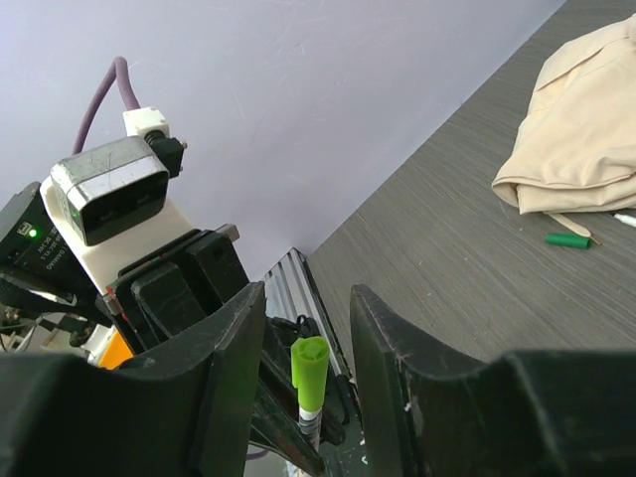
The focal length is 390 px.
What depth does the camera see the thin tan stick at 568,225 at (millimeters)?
421 mm, roughly.
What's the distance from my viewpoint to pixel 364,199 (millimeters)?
Its depth is about 804 mm.
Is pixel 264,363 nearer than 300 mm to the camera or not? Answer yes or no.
Yes
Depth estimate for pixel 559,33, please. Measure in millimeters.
About 597 mm from the camera.
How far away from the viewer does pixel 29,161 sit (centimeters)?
It's about 62.8 cm away.
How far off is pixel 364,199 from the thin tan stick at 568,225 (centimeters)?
Close to 42.6 cm.
